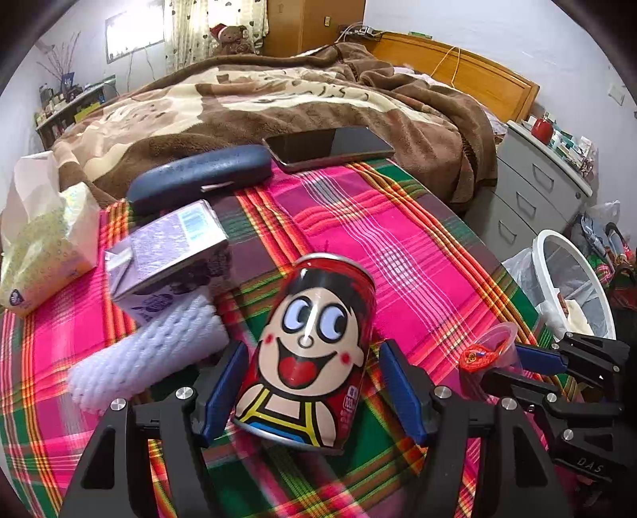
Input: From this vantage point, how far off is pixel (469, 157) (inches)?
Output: around 23.1 in
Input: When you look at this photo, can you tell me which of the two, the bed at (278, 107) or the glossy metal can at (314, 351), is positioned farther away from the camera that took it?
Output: the bed
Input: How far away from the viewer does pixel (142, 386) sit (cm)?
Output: around 9.9 cm
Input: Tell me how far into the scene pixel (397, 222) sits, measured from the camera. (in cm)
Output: around 20.4 cm
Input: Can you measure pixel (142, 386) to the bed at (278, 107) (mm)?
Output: around 536 mm
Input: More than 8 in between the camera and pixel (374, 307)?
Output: nope
